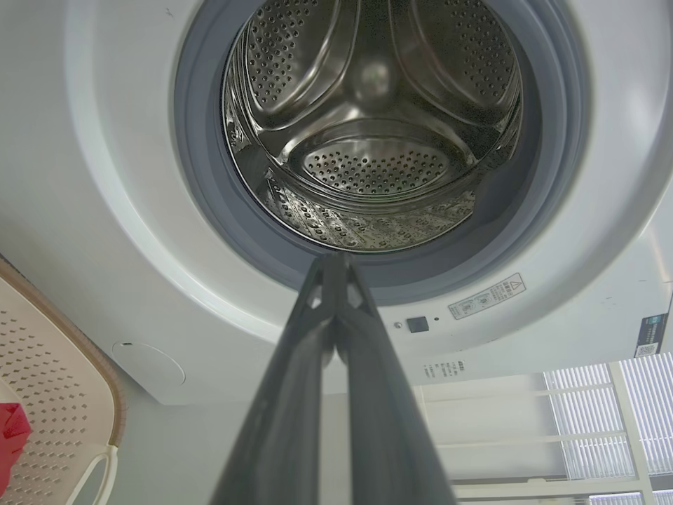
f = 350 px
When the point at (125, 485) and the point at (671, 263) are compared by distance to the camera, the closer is the point at (671, 263).
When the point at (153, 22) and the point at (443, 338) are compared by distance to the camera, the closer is the point at (153, 22).
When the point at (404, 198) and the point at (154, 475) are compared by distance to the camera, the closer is the point at (154, 475).
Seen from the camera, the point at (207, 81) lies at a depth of 281mm.
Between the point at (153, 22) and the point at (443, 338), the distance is 418mm.
